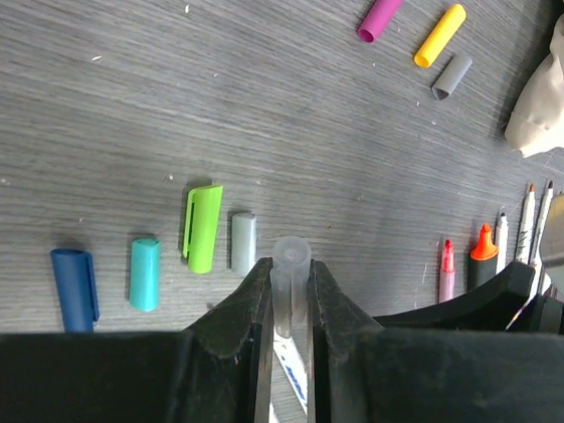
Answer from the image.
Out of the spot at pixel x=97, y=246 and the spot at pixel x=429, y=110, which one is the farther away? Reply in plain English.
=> Ranking the spot at pixel x=97, y=246 and the spot at pixel x=429, y=110 by depth, the farther comes out as the spot at pixel x=429, y=110.
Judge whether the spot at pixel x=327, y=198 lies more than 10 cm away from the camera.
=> yes
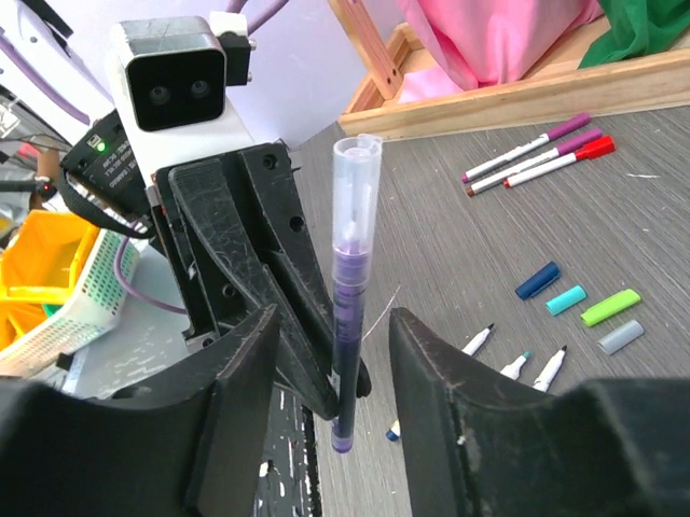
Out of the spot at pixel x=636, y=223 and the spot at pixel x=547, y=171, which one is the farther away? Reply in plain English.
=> Ranking the spot at pixel x=636, y=223 and the spot at pixel x=547, y=171 by depth, the farther comes out as the spot at pixel x=547, y=171.
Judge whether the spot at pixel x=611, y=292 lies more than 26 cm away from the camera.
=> yes
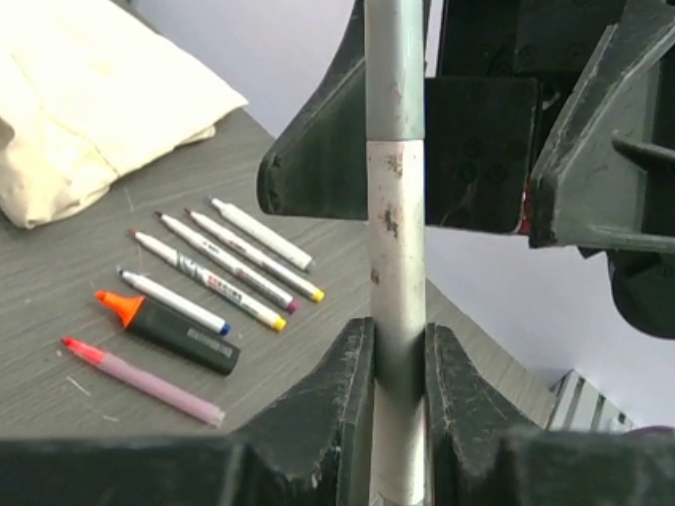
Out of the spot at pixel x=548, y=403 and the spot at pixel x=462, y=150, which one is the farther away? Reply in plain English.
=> Ranking the spot at pixel x=548, y=403 and the spot at pixel x=462, y=150 by depth, the farther comes out as the spot at pixel x=548, y=403.
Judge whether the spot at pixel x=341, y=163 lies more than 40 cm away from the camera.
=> no
